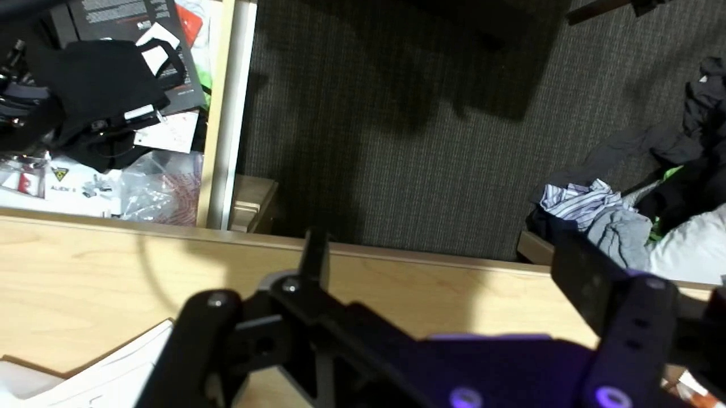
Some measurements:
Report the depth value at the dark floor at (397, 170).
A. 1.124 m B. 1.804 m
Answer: A
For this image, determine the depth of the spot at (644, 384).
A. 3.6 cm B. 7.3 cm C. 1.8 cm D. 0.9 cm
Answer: B
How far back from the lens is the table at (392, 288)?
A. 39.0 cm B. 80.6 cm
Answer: A
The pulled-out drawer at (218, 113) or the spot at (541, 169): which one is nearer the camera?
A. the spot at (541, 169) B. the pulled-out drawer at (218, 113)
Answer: B
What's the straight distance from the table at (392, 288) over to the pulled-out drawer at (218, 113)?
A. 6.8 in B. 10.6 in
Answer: B
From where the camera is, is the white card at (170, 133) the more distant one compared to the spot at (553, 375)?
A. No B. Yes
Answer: B
